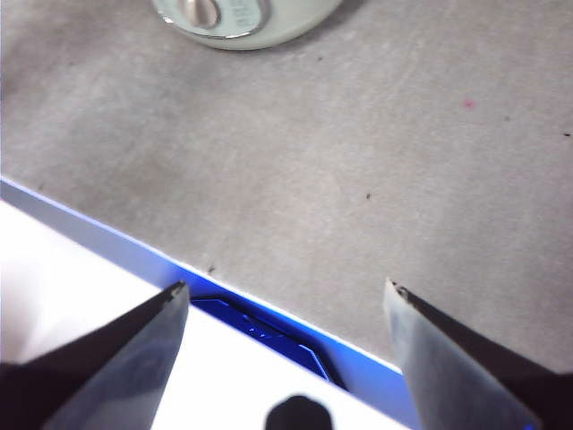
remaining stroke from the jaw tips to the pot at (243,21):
29.8 centimeters
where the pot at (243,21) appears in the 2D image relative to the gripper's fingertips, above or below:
Above
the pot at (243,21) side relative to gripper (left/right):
Left
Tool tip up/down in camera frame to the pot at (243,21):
Up
